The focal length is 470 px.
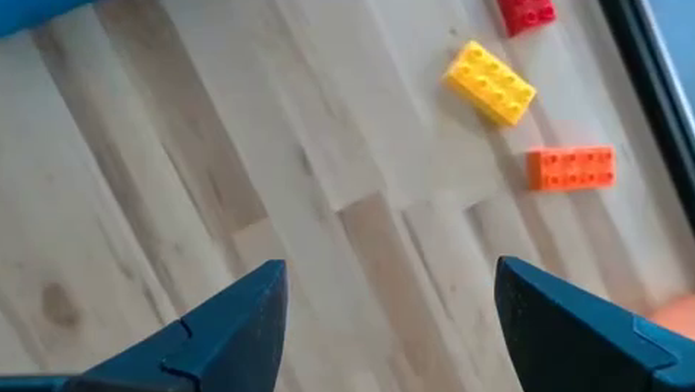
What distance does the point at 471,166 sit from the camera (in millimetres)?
373

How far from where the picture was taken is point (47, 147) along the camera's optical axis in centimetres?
31.5

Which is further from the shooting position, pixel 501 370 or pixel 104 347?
pixel 501 370

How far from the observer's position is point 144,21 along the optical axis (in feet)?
1.07

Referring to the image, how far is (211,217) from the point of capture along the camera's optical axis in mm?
336

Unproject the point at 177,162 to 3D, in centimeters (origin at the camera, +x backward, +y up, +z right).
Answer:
(-33.1, 2.3, -11.9)

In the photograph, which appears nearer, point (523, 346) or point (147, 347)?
point (147, 347)

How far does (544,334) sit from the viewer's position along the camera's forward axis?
0.272 ft

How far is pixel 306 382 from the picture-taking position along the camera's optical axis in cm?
35.0

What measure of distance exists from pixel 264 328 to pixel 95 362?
298 mm

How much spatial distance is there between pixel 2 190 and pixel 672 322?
0.51m

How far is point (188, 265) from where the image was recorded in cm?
33.4

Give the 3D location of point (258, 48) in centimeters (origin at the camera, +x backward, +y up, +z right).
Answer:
(-34.1, 10.6, -6.4)

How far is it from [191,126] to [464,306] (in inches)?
9.74

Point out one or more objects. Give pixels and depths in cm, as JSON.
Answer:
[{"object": "tabletop", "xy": [241, 210], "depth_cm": 34.0}]

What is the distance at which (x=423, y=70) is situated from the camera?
14.35 inches

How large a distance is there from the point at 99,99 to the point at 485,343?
1.112 feet
